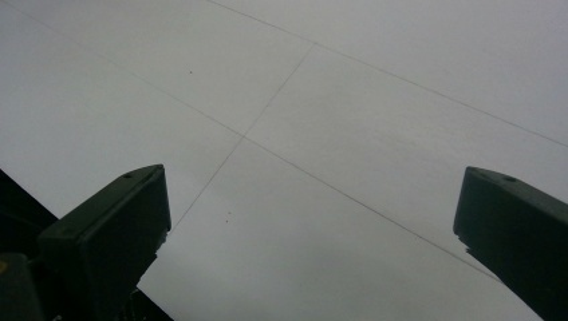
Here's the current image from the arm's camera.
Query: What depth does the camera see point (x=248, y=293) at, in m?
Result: 0.160
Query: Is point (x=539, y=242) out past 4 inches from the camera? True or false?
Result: false
